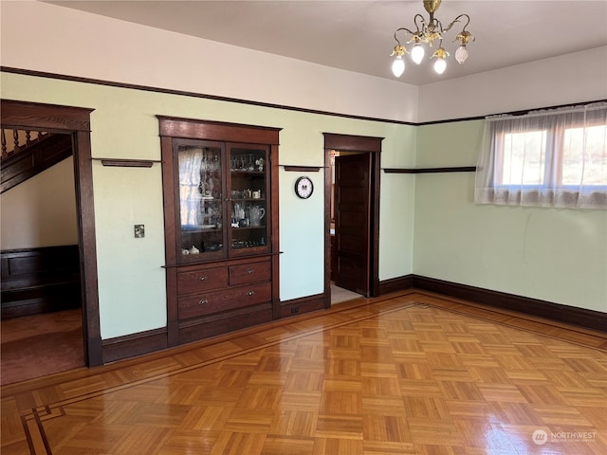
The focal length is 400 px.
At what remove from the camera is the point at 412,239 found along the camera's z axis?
6148 mm

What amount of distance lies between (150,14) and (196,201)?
1709 mm

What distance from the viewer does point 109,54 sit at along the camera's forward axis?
137 inches

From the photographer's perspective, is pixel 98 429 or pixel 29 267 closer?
pixel 98 429

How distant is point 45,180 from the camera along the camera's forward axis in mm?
5473

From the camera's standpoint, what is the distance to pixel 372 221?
564 cm

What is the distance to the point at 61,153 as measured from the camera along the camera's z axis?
5.49 m

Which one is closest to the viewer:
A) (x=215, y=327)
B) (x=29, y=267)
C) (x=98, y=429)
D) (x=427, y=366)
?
(x=98, y=429)

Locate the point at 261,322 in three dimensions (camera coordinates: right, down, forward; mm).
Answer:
(-487, 1101, 4609)

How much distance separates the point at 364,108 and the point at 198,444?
4.36 metres

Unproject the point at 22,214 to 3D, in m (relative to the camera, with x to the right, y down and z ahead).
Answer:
(-3.76, -0.17, 5.34)

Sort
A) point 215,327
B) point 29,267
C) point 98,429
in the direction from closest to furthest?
point 98,429
point 215,327
point 29,267

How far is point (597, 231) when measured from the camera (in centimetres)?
432

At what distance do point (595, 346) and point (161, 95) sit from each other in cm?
486

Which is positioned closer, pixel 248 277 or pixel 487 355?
pixel 487 355

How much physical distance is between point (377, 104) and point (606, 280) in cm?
339

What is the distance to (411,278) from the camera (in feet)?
20.3

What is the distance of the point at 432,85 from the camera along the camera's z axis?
18.9 ft

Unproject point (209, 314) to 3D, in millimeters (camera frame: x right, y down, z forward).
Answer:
(-998, 918, 4223)

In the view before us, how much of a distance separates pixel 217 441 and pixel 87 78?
3.03 m

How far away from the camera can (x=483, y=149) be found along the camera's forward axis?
5152mm

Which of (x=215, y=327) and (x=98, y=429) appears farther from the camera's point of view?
(x=215, y=327)

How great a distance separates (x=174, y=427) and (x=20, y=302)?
3619 millimetres
